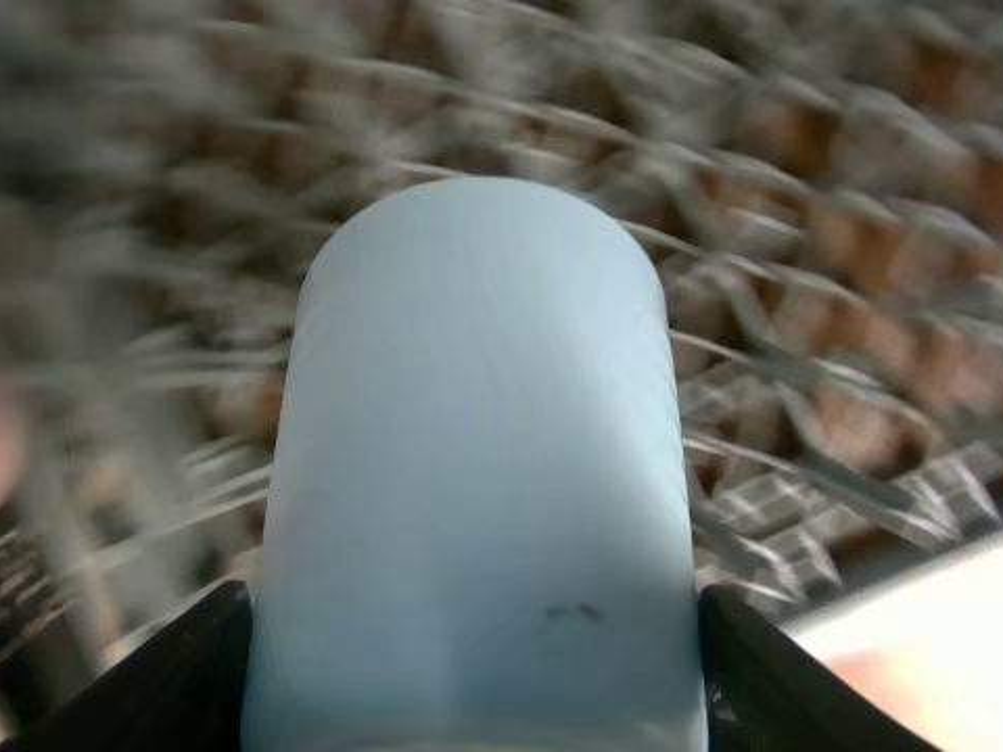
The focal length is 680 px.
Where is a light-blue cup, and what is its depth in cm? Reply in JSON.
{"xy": [475, 598], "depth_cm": 7.5}
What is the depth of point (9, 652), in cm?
36.1
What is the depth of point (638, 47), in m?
0.293
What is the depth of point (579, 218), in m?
0.107
